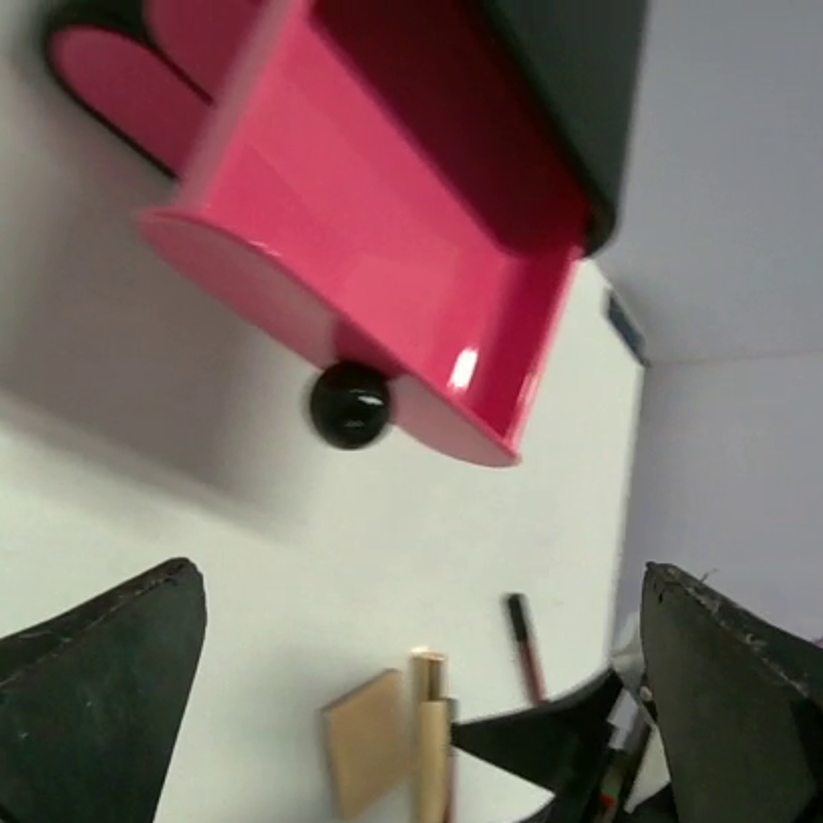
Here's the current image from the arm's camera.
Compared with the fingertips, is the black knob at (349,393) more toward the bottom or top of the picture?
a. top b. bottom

a

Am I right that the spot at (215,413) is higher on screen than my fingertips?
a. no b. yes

b

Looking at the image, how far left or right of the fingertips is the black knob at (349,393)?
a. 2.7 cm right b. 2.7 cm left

b

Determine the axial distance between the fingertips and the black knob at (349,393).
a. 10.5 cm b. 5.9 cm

a

